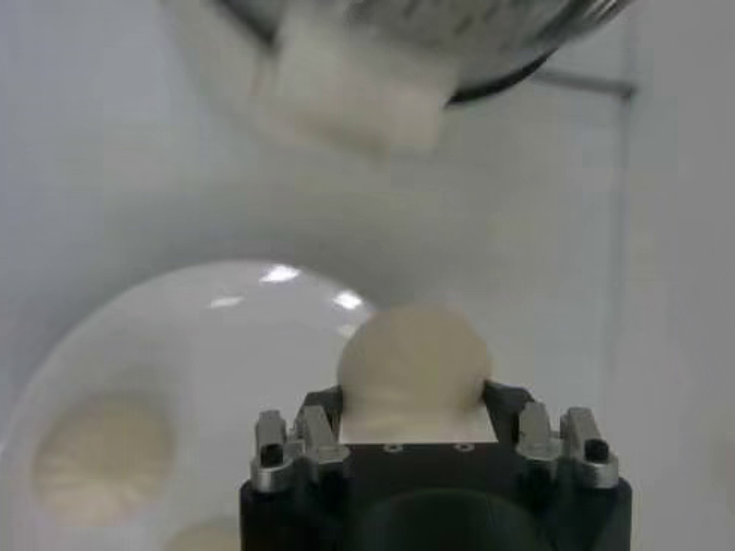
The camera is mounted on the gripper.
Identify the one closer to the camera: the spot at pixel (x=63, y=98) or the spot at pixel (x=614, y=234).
the spot at pixel (x=63, y=98)
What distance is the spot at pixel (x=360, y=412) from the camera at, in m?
About 0.215 meters.
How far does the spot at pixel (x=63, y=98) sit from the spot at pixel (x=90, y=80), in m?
Close to 0.023 meters.
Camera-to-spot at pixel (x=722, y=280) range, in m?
Roughly 0.405 meters.
